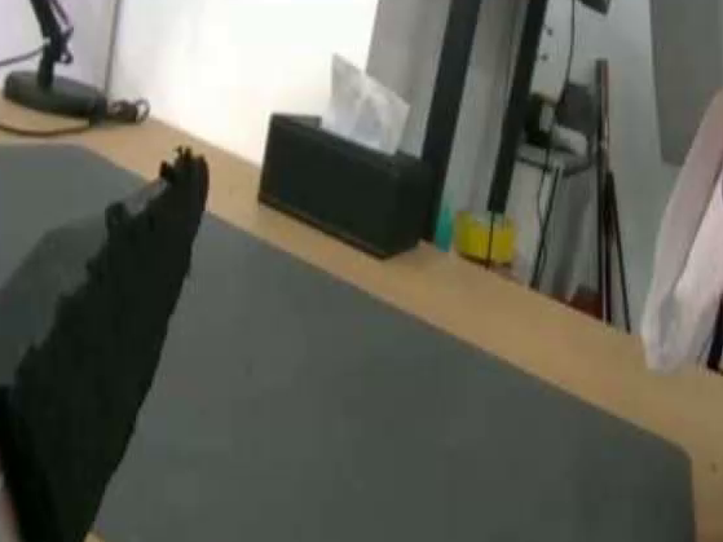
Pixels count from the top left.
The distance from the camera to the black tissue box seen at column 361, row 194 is 0.804 m.
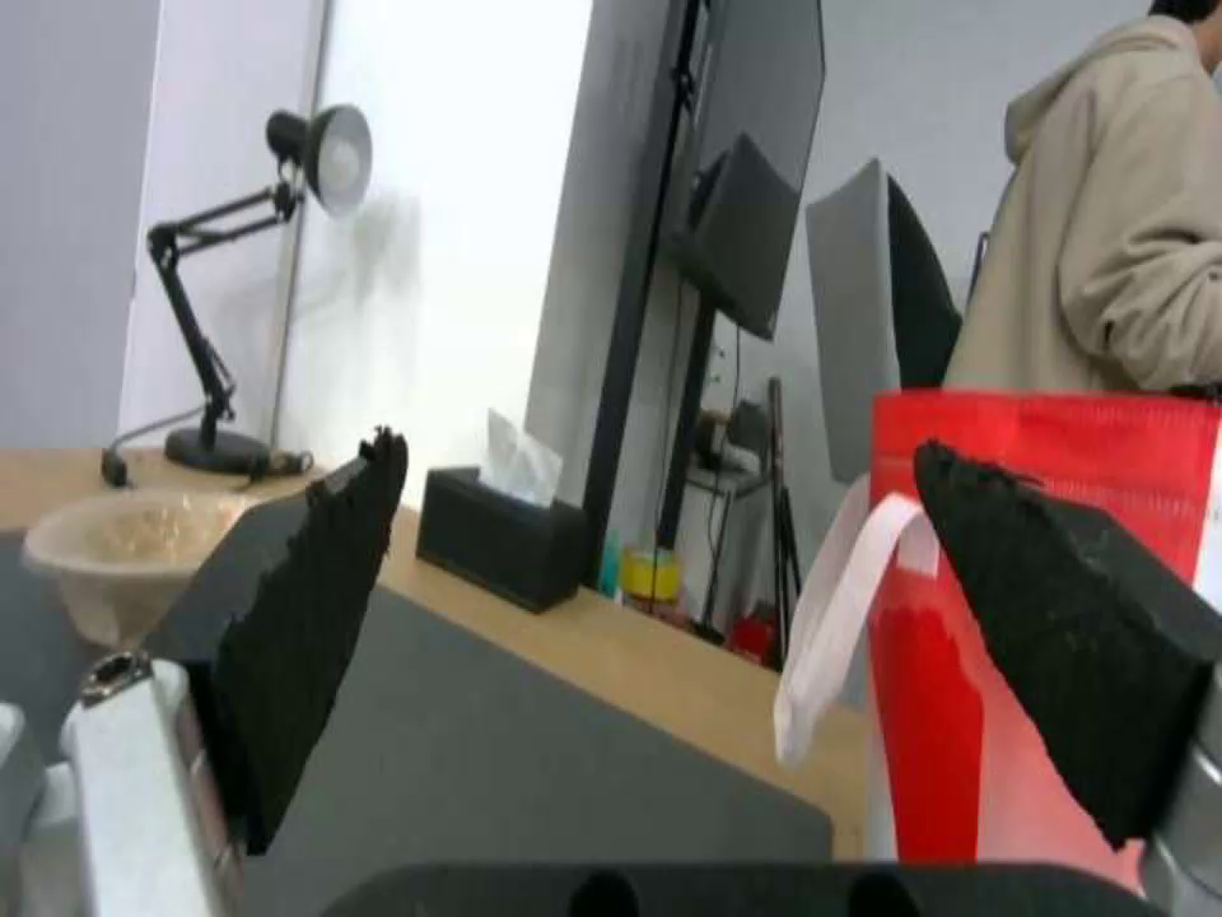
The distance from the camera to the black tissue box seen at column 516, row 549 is 0.798 m.
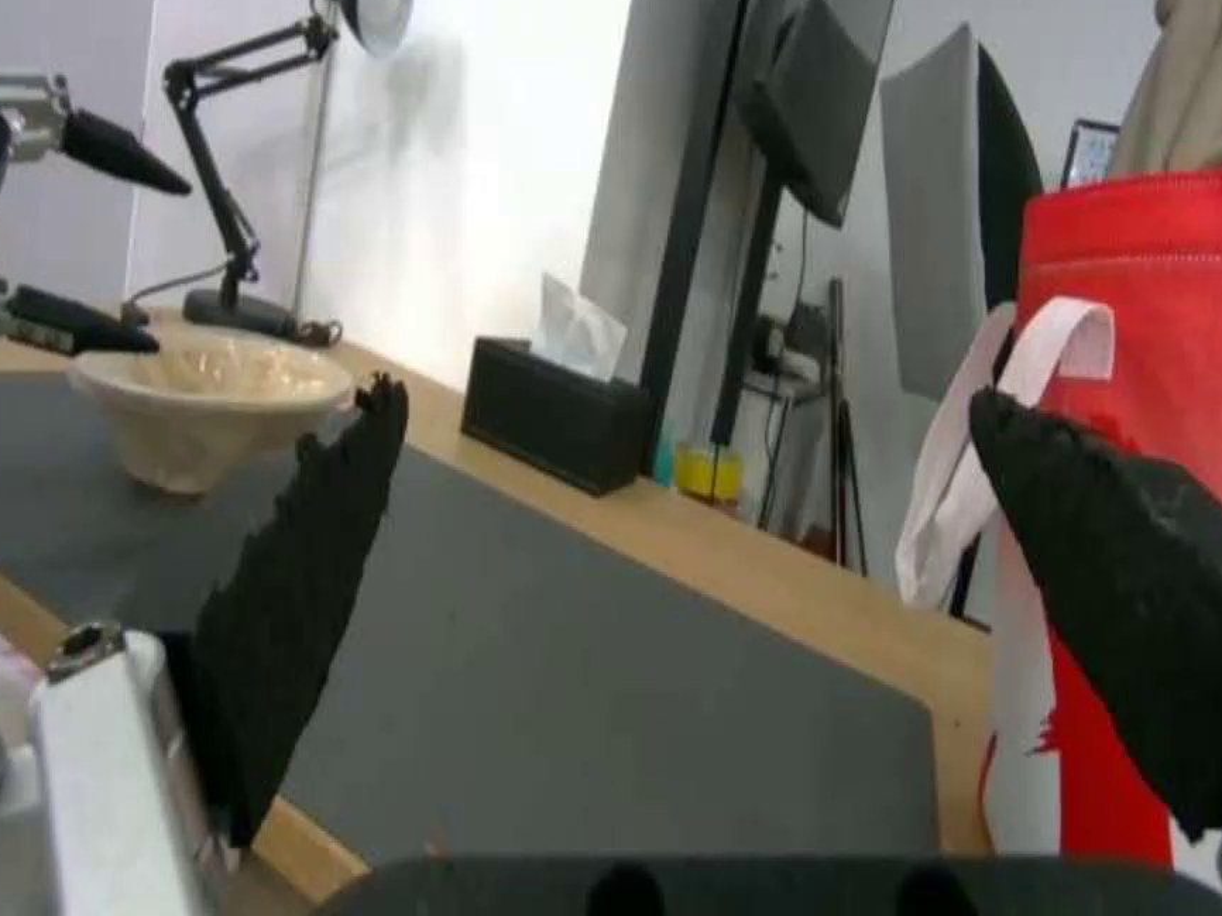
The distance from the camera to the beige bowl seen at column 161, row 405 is 0.463 m.
